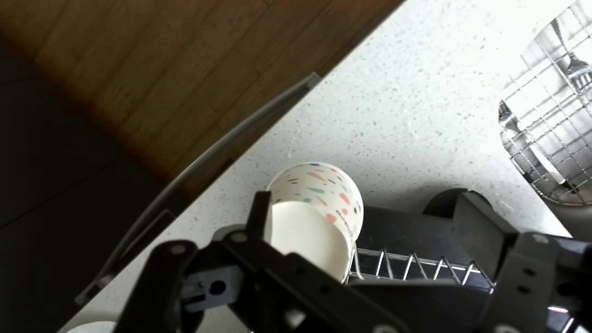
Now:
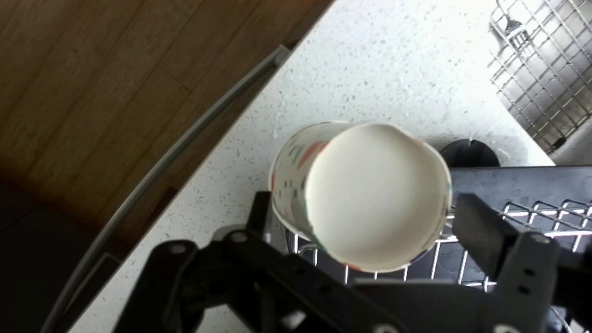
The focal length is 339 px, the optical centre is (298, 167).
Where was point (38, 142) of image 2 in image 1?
[130, 102]
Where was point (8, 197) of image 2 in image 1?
[103, 145]
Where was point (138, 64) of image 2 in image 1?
[218, 43]
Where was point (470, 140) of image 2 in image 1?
[468, 190]
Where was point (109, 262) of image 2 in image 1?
[167, 217]
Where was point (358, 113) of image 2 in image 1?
[364, 148]
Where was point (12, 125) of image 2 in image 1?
[113, 85]
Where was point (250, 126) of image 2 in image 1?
[269, 145]
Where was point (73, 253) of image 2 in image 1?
[145, 201]
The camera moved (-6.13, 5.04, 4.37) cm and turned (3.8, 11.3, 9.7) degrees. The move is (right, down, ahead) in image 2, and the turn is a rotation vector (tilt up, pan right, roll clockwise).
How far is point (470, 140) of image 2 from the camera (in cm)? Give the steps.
In image 1: (468, 190)
Lens distortion: small
Corrected for the turn = (468, 190) rotated by (-3.8, -11.3, -9.7) degrees = (395, 189)
Shift in x = 395 − 470 = -75 px
Pixels from centre = 395 − 298 = 97 px
Depth = (focal length × move right − pixels from centre × move ahead) ÷ shift = (339 × (-6.13) − 97 × 4.37) ÷ (-75) = (-2078.07 − 423.89) ÷ (-75) = -2501.96 ÷ (-75) = 33.4 cm
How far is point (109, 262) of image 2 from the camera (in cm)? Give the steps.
In image 1: (167, 217)
Lens distortion: small
Corrected for the turn = (167, 217) rotated by (-3.8, -11.3, -9.7) degrees = (94, 277)
Shift in x = 94 − 109 = -15 px
Pixels from centre = 94 − 298 = -204 px
Depth = (focal length × move right − pixels from centre × move ahead) ÷ shift = (339 × (-6.13) − (-204) × 4.37) ÷ (-15) = (-2078.07 − (-891.48)) ÷ (-15) = -1186.59 ÷ (-15) = 79.1 cm
